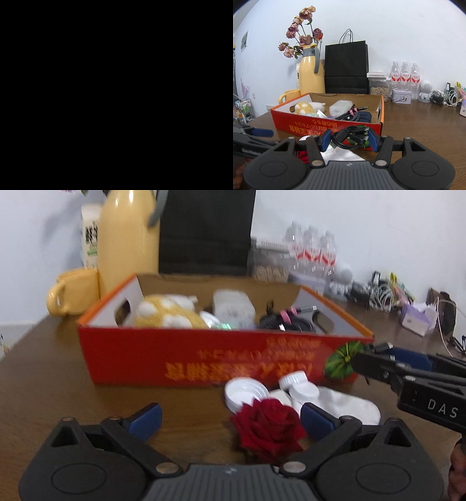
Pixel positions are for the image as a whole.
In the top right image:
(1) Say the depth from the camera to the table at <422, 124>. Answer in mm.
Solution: Approximately 305 mm.
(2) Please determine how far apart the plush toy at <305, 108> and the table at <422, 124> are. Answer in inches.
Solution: Estimated: 16 in.
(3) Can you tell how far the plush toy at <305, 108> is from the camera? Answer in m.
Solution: The depth is 0.33 m.
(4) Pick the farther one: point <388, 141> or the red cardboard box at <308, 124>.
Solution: Looks like the red cardboard box at <308, 124>.
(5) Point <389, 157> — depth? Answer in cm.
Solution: It's about 6 cm away.
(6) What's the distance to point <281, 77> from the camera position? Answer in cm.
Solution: About 87 cm.
